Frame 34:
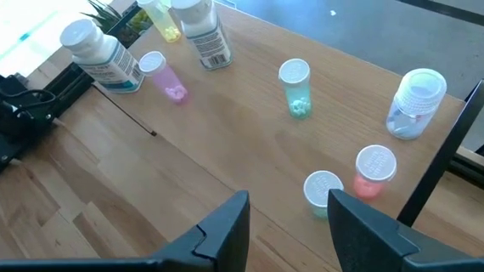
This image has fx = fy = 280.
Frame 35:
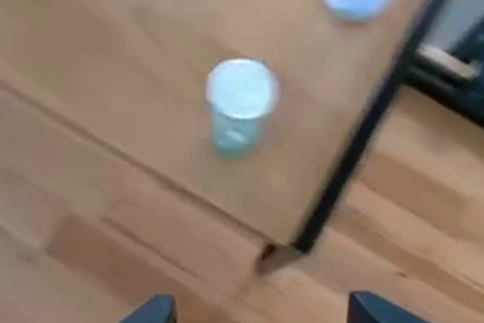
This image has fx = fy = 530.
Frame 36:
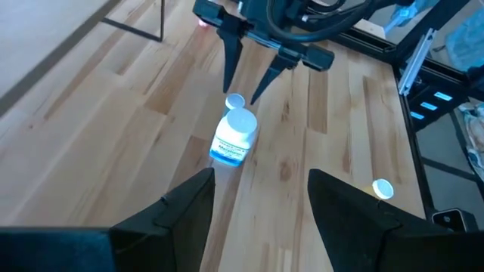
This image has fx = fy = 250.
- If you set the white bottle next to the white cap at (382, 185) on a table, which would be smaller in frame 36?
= white cap
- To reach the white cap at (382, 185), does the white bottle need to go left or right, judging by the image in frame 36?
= right
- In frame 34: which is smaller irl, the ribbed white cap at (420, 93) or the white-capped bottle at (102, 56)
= ribbed white cap
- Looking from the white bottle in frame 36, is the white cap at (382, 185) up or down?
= down
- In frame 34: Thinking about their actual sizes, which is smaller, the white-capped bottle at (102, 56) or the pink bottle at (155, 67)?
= pink bottle
